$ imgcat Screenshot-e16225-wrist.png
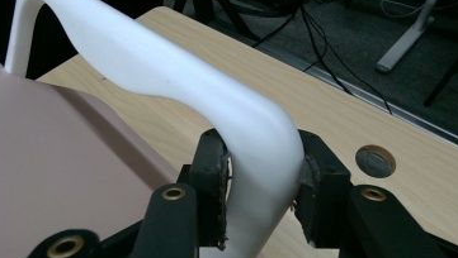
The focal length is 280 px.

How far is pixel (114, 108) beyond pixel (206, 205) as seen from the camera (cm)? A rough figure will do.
approx. 38 centimetres

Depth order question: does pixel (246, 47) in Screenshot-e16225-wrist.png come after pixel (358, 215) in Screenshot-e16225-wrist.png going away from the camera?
yep

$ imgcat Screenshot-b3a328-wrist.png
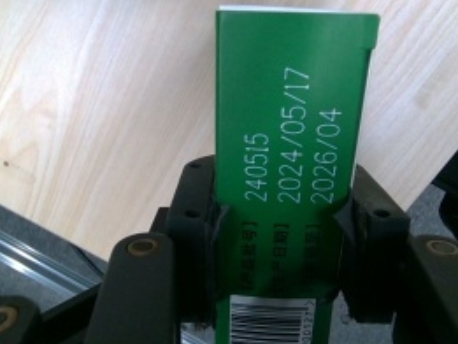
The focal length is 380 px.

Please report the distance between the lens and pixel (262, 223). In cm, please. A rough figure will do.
approx. 8 centimetres

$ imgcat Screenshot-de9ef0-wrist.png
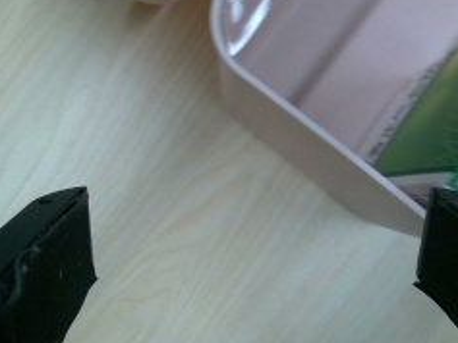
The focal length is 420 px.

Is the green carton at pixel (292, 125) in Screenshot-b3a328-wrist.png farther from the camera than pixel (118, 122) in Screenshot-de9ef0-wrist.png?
nope

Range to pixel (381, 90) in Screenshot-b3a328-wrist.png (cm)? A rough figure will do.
approx. 22 centimetres

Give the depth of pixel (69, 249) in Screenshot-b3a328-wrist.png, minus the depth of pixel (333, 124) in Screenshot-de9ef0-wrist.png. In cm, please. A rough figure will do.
79 centimetres

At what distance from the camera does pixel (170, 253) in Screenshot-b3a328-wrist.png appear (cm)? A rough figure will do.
approx. 7 centimetres

